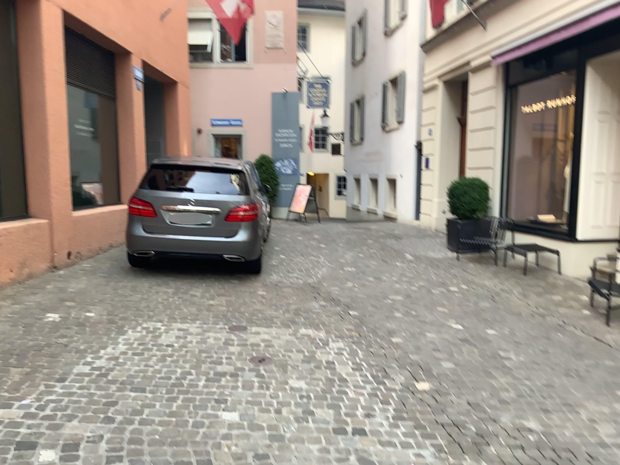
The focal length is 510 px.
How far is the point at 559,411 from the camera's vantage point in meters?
3.54

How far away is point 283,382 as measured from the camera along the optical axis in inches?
142

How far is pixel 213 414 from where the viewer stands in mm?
3057

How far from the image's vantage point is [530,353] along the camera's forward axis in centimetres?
464

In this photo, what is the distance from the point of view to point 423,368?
13.5 feet

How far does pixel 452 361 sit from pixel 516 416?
931 mm

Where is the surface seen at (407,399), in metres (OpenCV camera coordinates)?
(0.70, 1.14, 3.52)

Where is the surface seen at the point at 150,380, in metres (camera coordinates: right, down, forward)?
(-1.03, 0.99, 3.44)

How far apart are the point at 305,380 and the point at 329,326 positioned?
1295mm

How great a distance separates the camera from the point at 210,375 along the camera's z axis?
361 cm

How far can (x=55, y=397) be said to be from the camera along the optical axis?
3061 millimetres

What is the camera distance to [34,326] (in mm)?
4250

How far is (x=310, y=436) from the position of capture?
291cm

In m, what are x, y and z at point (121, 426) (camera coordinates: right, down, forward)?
(-1.00, 1.06, 2.81)
